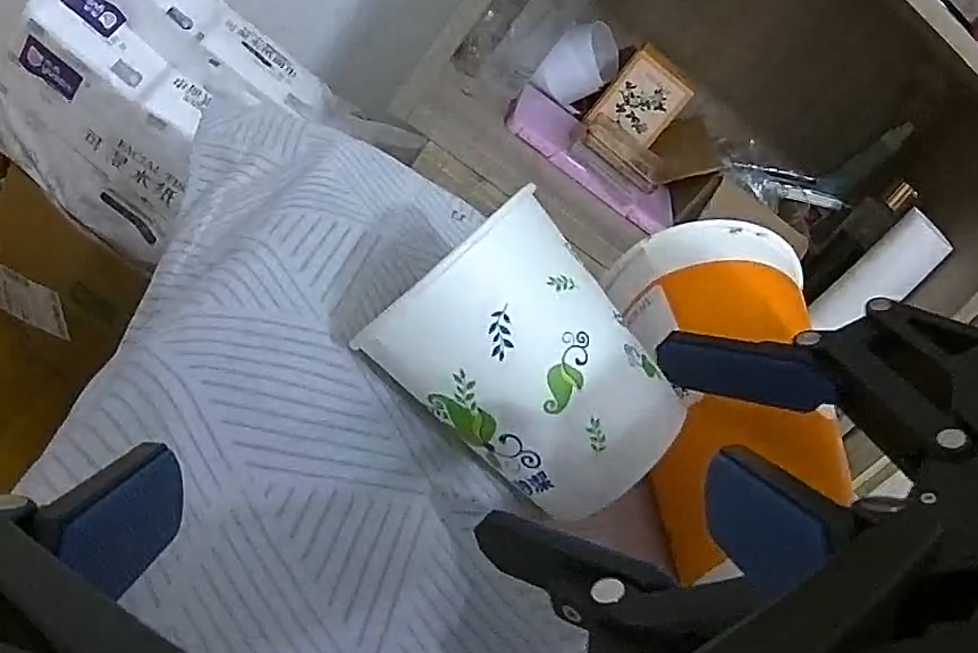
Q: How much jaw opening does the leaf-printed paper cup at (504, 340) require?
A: 0.054 meters
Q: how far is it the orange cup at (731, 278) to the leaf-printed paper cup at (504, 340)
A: 0.112 meters
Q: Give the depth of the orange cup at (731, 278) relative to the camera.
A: 0.285 meters
